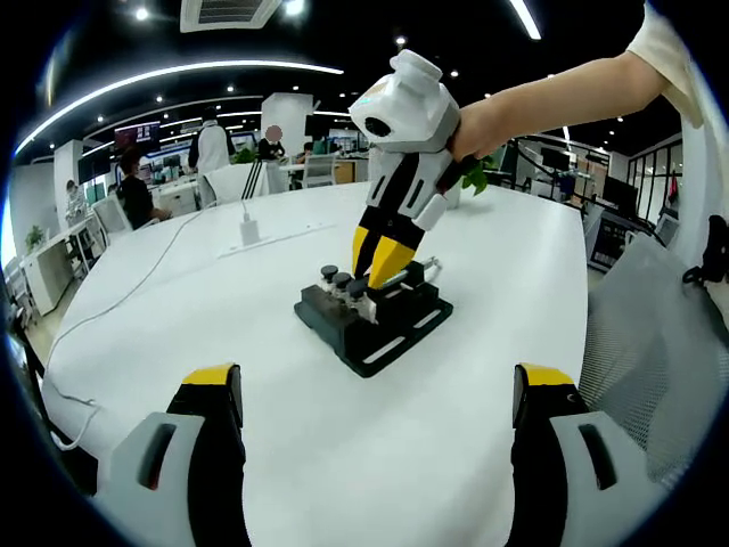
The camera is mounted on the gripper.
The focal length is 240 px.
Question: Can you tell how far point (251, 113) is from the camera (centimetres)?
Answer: Maybe 477.6 centimetres.

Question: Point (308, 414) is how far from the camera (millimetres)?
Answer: It's 162 millimetres away.

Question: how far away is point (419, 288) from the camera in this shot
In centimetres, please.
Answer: 29.3 centimetres, roughly.

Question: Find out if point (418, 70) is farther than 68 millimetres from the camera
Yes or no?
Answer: yes

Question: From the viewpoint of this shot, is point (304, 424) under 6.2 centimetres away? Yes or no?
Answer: no

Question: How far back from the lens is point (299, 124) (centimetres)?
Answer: About 489.6 centimetres from the camera.

